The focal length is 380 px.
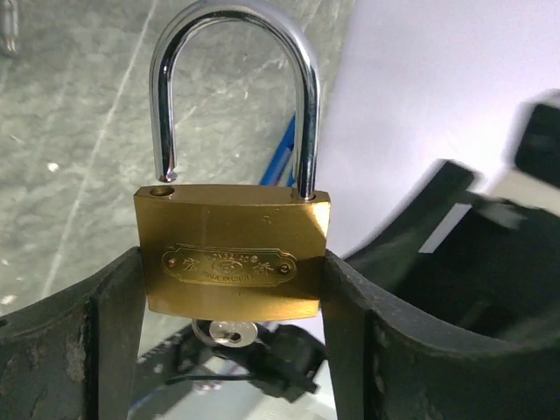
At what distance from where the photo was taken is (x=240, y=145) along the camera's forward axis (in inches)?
17.10

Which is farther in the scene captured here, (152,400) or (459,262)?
(152,400)

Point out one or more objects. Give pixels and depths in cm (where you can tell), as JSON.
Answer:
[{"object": "key", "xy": [231, 332]}, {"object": "brass padlock", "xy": [233, 254], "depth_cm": 12.5}]

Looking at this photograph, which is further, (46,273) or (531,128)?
(46,273)

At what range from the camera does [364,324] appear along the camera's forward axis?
8.7 cm

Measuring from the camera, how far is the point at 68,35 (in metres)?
0.22

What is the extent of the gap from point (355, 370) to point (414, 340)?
3.4cm

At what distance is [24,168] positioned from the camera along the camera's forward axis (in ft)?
0.73

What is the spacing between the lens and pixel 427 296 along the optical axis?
0.658ft

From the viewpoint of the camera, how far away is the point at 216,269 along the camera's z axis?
0.414 ft

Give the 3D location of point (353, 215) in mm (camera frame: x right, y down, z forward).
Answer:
(137, 11, 719)

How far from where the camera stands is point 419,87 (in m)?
0.62

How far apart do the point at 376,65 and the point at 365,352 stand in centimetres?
63.6

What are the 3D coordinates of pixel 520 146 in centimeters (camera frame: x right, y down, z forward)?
(12.8, -3.4, 21.1)

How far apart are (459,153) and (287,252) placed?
57.1 centimetres

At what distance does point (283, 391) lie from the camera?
0.46 metres

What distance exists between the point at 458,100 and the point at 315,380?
46.4 centimetres

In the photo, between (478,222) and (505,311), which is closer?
(505,311)
